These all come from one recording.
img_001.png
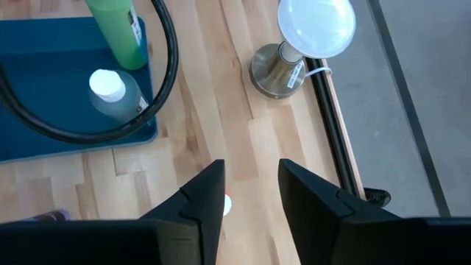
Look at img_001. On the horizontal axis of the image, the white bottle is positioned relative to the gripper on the left.
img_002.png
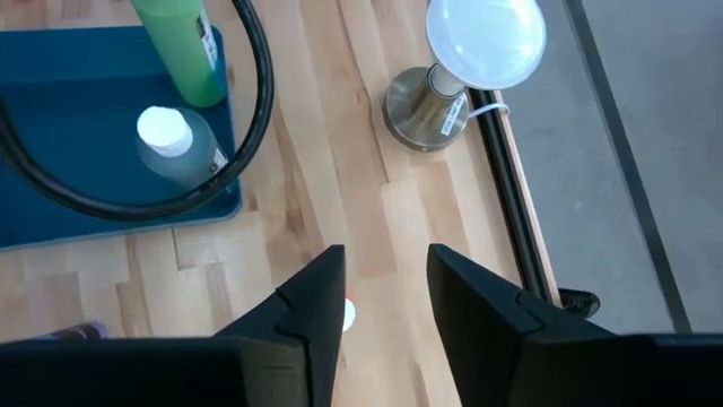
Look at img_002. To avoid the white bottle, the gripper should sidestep right.
